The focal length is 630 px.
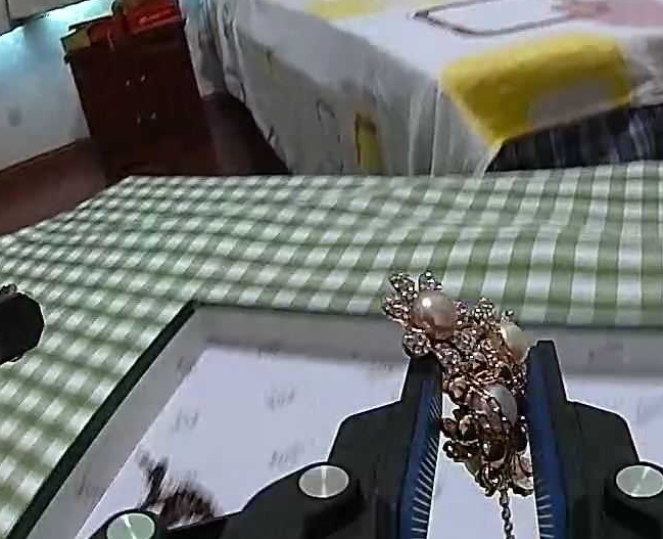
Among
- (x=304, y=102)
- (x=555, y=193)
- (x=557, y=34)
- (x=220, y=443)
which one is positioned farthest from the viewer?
(x=304, y=102)

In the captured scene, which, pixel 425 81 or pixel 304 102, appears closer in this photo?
pixel 425 81

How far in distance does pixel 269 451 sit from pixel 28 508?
0.444 feet

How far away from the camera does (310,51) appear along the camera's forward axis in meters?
1.001

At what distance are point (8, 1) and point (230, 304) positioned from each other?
2.312 meters

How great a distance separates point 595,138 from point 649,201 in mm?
202

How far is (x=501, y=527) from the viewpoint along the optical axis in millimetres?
255

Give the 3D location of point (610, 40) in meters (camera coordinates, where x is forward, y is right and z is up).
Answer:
(0.617, 0.303, 0.255)

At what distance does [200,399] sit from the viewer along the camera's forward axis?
0.375m

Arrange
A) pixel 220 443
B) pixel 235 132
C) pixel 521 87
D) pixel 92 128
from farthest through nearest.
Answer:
pixel 235 132 → pixel 92 128 → pixel 521 87 → pixel 220 443

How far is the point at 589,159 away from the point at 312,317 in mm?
435

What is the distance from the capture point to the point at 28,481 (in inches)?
13.60

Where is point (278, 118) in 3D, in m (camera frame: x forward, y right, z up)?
(1.417, -0.128, 0.340)

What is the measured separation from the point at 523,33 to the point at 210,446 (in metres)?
0.577

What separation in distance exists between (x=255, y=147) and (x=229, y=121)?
0.378 metres

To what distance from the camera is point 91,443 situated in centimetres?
32.3

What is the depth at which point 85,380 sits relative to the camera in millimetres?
419

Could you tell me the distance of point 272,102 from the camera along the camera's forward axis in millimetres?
1447

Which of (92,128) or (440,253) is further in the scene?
(92,128)

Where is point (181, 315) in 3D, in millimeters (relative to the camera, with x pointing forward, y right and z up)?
(398, -97, -30)

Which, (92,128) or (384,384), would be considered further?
(92,128)

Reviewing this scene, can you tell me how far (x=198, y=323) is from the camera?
0.408 m

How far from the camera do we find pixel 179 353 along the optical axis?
39.4 centimetres
